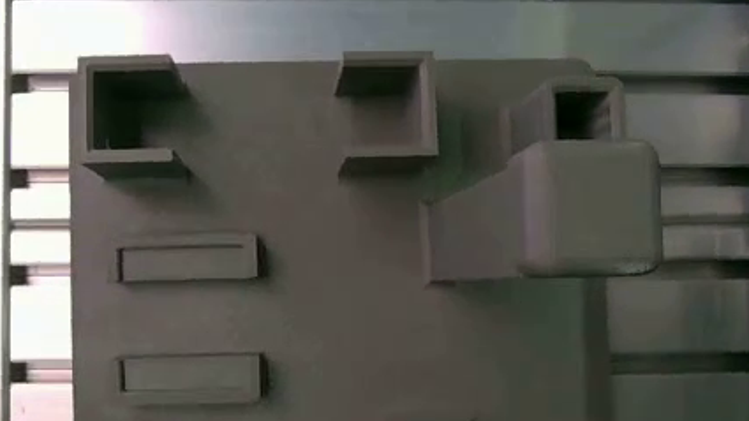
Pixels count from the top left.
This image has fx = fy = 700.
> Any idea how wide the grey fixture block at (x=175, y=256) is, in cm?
2
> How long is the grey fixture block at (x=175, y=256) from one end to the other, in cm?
6
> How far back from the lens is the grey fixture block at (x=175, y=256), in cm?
27
